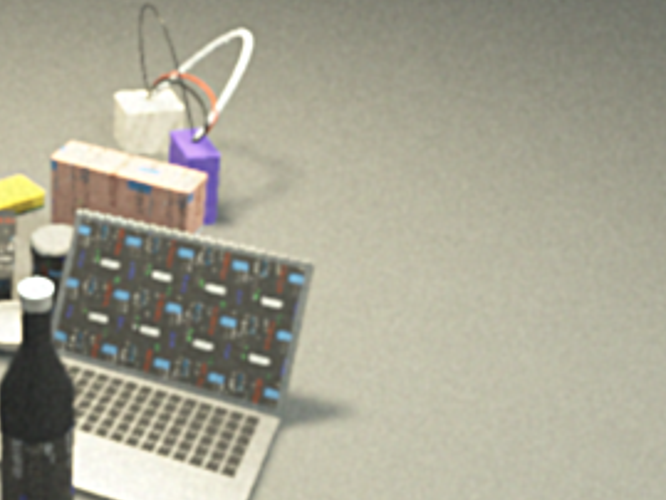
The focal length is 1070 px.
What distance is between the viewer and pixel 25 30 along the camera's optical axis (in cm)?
241.0

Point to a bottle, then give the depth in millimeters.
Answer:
[35,436], 994 millimeters

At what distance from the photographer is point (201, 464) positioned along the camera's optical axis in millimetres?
1218

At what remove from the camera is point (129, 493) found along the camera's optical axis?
1.16 metres

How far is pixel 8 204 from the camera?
1.63m

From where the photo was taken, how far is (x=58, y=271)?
1391mm

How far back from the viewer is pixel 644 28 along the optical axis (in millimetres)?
2816

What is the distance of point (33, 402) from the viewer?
0.98m

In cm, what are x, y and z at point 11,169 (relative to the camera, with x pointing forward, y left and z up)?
(179.4, 55.2, 13.5)

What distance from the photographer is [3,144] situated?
6.149 ft
